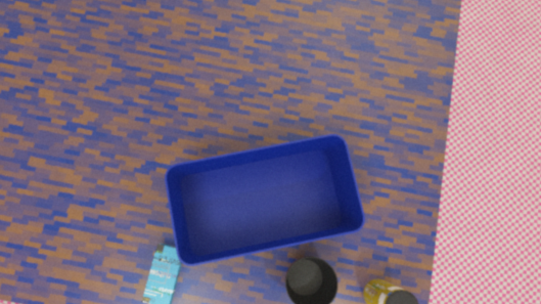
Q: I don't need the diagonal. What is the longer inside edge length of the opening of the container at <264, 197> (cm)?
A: Roughly 35.0 centimeters.
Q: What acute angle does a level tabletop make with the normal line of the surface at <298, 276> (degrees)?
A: Roughly 90°.
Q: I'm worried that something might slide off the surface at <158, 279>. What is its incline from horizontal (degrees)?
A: Roughly 0°.
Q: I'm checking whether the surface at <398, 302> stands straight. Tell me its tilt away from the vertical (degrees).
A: Roughly 90°.
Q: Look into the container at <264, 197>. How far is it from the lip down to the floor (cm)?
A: Roughly 13.9 centimeters.
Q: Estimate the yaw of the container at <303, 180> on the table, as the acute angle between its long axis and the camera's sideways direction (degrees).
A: Roughly 12°.
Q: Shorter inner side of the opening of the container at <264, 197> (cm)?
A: Roughly 18.5 centimeters.
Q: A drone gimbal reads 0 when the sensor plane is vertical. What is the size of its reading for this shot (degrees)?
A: Roughly 78°.
